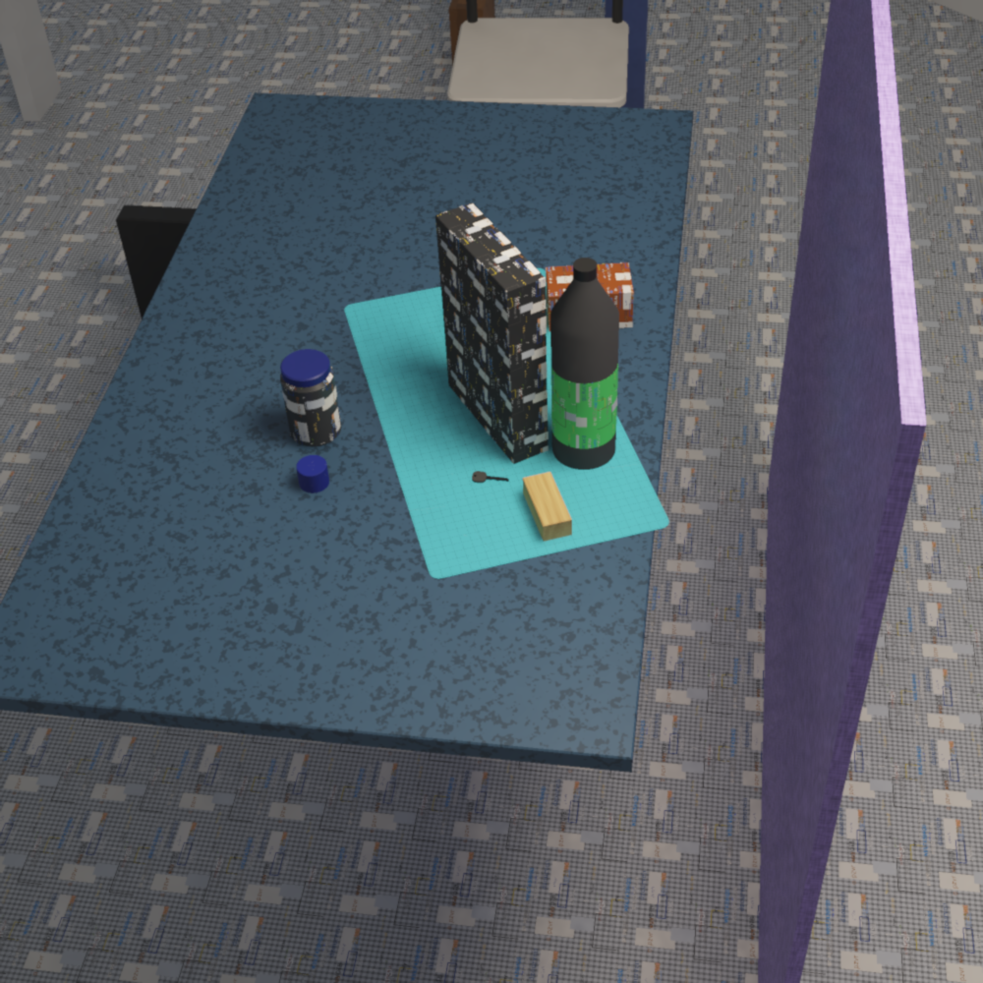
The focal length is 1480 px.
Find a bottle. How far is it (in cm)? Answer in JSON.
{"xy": [584, 371], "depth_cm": 189.6}
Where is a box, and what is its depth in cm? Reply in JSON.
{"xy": [494, 330], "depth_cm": 190.9}
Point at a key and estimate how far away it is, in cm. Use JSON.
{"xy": [483, 477], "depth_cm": 201.3}
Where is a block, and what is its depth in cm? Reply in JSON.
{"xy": [547, 506], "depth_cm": 193.0}
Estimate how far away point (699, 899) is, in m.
2.579
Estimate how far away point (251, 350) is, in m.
2.232
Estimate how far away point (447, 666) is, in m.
1.790
